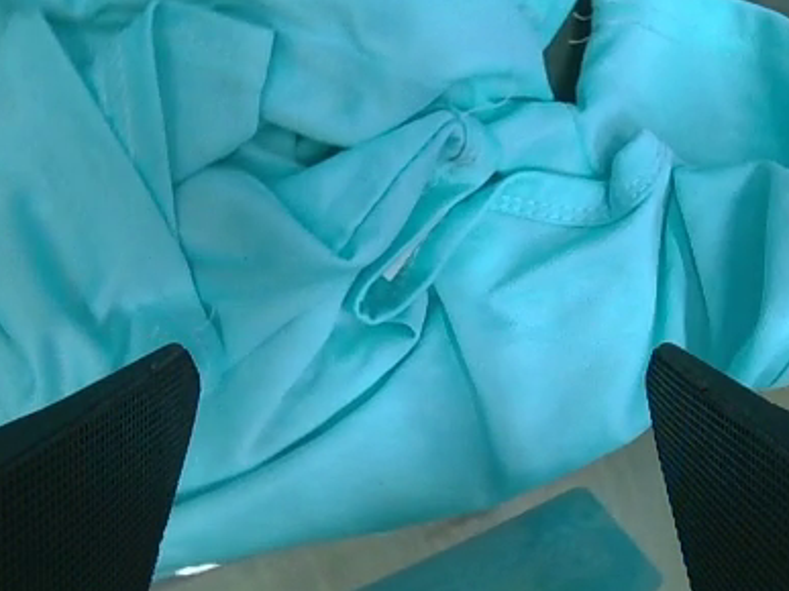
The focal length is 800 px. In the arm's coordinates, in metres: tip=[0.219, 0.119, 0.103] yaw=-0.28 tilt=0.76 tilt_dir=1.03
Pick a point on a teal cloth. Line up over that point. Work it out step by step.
Teal cloth: at (166, 51)
Where the gripper would land: (371, 308)
Gap right in the image: about -0.047 m
Gap up in the image: about 0.062 m
Image right, in the arm's axes = (cos(yaw), sin(yaw)) = (cos(-0.28), sin(-0.28)) = (0.961, -0.276)
Image up, in the arm's axes = (-sin(yaw), cos(yaw)) = (0.276, 0.961)
Move = gap right * image right + gap up * image up = -0.047 * (0.961, -0.276) + 0.062 * (0.276, 0.961) = (-0.028, 0.073) m
New position = tip + move = (0.219, 0.119) + (-0.028, 0.073) = (0.191, 0.192) m
Distance to move = sqrt((-0.028)^2 + 0.073^2) = 0.078 m
Lined up before moving (within 0.02 m)? 0.078 >= 0.02, so no
